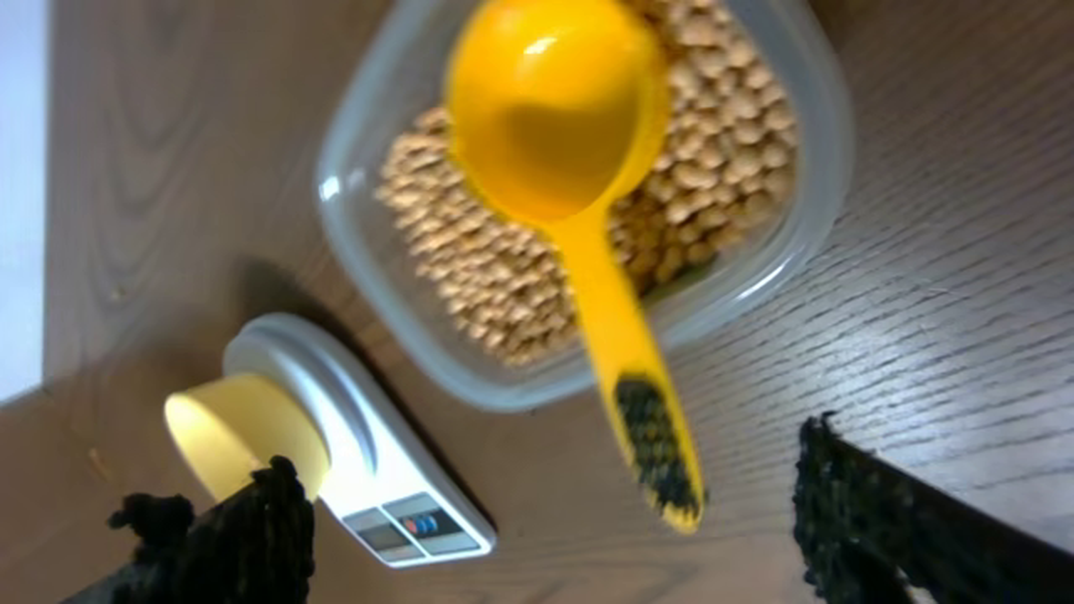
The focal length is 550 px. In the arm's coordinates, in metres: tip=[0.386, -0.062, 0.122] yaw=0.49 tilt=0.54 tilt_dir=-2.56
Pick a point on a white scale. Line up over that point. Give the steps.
White scale: pixel (393, 497)
Going straight down, the gripper lands at: (666, 323)
Offset right in the picture ≈ -0.190 m
Offset up in the picture ≈ -0.225 m
Picture right, in the arm's axes = (cos(yaw), sin(yaw)) = (cos(0.49), sin(0.49)) = (0.882, 0.471)
Picture up, in the arm's axes = (-sin(yaw), cos(yaw)) = (-0.471, 0.882)
Move = offset right × picture right + offset up × picture up = -0.190 × (0.882, 0.471) + (-0.225) × (-0.471, 0.882) = (-0.062, -0.288) m
New position = tip + move = (0.386, -0.062) + (-0.062, -0.288) = (0.324, -0.350) m
Length of the move = √((-0.062)² + (-0.288)²) = 0.295 m
Already lined up (within 0.02 m)? 0.295 ≥ 0.02, so no
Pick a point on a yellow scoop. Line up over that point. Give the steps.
Yellow scoop: pixel (557, 93)
Going straight down, the gripper lands at: (666, 323)
Offset right in the picture ≈ -0.046 m
Offset up in the picture ≈ 0.055 m
Picture right, in the arm's axes = (cos(yaw), sin(yaw)) = (cos(0.49), sin(0.49)) = (0.882, 0.471)
Picture up, in the arm's axes = (-sin(yaw), cos(yaw)) = (-0.471, 0.882)
Move = offset right × picture right + offset up × picture up = -0.046 × (0.882, 0.471) + 0.055 × (-0.471, 0.882) = (-0.066, 0.027) m
New position = tip + move = (0.386, -0.062) + (-0.066, 0.027) = (0.320, -0.035) m
Length of the move = √((-0.066)² + 0.027²) = 0.071 m
Already lined up (within 0.02 m)? 0.071 ≥ 0.02, so no
